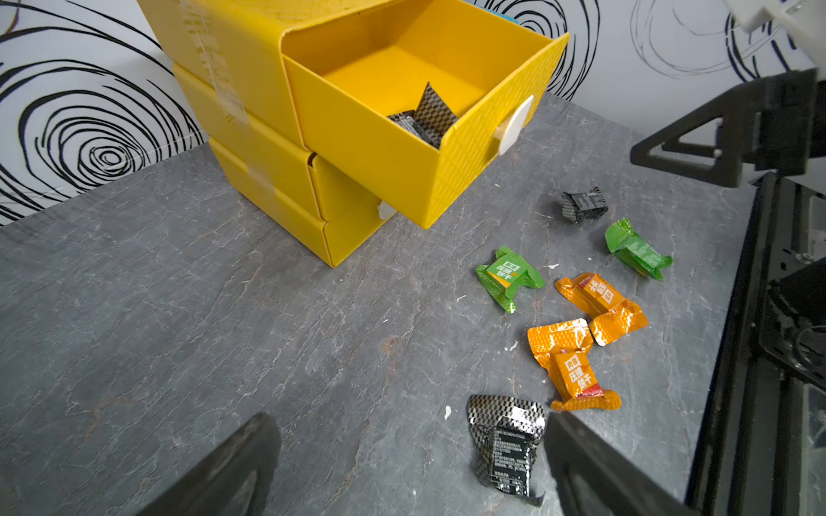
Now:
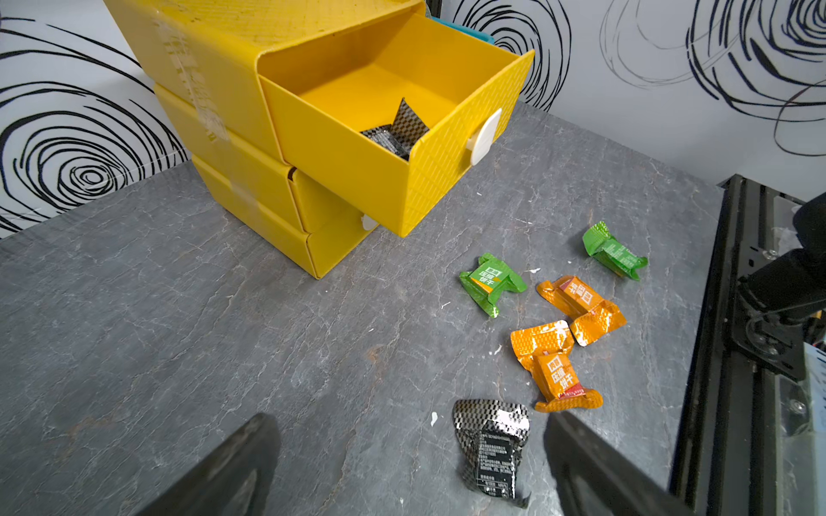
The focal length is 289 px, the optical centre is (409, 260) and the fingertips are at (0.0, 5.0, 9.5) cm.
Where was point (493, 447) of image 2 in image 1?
[508, 444]
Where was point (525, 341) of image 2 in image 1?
[542, 338]
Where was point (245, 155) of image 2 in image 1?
[265, 139]
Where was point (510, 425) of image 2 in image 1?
[525, 423]
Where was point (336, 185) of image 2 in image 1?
[359, 172]
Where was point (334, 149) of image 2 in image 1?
[360, 135]
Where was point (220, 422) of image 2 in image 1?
[236, 405]
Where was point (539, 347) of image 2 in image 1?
[557, 345]
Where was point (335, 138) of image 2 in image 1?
[361, 122]
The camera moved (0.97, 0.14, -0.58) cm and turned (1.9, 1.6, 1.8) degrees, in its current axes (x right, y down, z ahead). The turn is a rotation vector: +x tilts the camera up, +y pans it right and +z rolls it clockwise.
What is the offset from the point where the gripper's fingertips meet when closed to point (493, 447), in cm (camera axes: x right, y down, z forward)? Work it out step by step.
In image 1: (508, 444)
Lens distortion: small
Corrected for the turn = (508, 444) rotated by (-1.9, -1.6, -1.8) degrees = (507, 453)
Shift in x = 507 - 493 = 14 px
Pixels from centre = 507 - 409 = 98 px
Depth = (focal length · move right - pixels from centre · move ahead) / shift = (289 · 0.97 - 98 · (-0.58)) / 14 = (280.33 - (-56.84)) / 14 = 337.17 / 14 = 24.1 cm
Right of the camera ≈ 7.0 cm
Down from the camera ≈ 14.6 cm
Offset = (right, down, depth) - fingertips = (7.0, 14.6, 24.1) - (0.0, 5.0, 9.5) = (7.0, 9.6, 14.6) cm
Would closing now pinch that exact spot? no
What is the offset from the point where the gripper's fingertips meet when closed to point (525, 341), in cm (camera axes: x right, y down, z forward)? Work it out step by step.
In image 1: (542, 338)
Lens distortion: small
Corrected for the turn = (542, 338) rotated by (-1.9, -1.6, -1.8) degrees = (536, 343)
Shift in x = 536 - 525 = 11 px
Pixels from centre = 536 - 409 = 127 px
Depth = (focal length · move right - pixels from centre · move ahead) / shift = (289 · 0.97 - 127 · (-0.58)) / 11 = (280.33 - (-73.66)) / 11 = 353.99 / 11 = 32.2 cm
Right of the camera ≈ 12.9 cm
Down from the camera ≈ 8.4 cm
Offset = (right, down, depth) - fingertips = (12.9, 8.4, 32.2) - (0.0, 5.0, 9.5) = (12.9, 3.4, 22.7) cm
Would closing now pinch that exact spot? no
